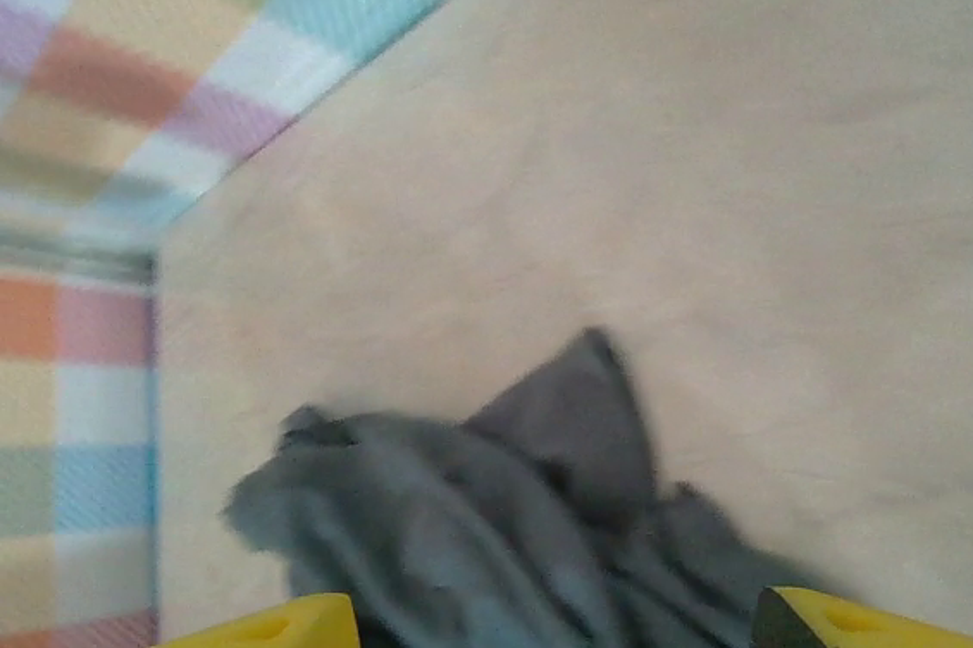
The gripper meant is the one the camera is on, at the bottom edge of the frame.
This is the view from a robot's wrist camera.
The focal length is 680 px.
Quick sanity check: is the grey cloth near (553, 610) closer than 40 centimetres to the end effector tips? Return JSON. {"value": true}
